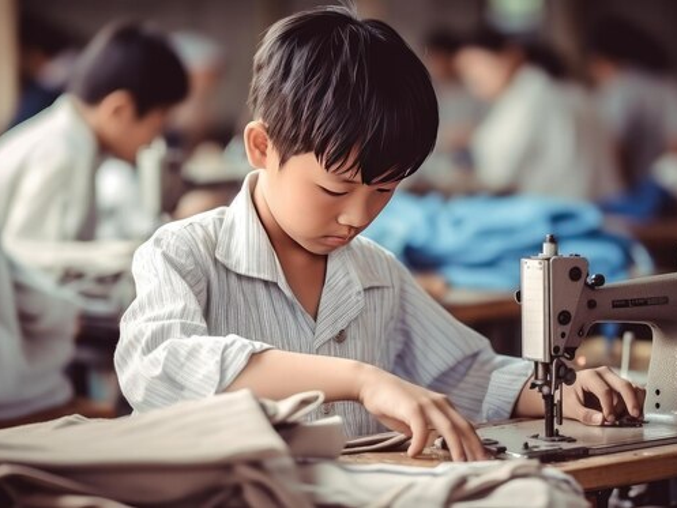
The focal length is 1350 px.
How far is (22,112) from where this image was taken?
6.61 metres

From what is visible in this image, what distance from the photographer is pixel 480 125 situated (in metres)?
10.3

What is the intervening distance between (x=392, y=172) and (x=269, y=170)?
21 cm

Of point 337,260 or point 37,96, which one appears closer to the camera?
point 337,260

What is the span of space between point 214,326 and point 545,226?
6.96 feet

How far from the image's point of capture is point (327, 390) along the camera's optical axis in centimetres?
164

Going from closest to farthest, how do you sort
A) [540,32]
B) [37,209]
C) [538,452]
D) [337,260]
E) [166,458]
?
1. [166,458]
2. [538,452]
3. [337,260]
4. [37,209]
5. [540,32]

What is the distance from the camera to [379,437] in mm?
1788

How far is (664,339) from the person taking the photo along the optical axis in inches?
78.9

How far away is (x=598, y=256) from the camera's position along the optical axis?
379 centimetres

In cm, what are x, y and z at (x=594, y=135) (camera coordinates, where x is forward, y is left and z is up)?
(740, -140, 65)

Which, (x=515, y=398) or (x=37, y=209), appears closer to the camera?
(x=515, y=398)

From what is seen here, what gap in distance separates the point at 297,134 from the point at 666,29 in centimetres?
996

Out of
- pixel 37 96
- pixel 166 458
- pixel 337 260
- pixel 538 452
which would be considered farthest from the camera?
pixel 37 96

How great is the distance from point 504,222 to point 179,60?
1.15 m

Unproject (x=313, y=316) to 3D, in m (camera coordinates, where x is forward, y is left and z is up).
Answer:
(2.00, 0.04, -0.09)

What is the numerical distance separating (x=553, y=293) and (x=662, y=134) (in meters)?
6.76

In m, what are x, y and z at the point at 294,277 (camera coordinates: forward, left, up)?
(2.00, 0.06, -0.03)

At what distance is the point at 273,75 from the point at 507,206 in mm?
2234

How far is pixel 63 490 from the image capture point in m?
1.37

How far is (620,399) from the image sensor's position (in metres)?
1.96

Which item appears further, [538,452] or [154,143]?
[154,143]

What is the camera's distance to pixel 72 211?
13.4 feet
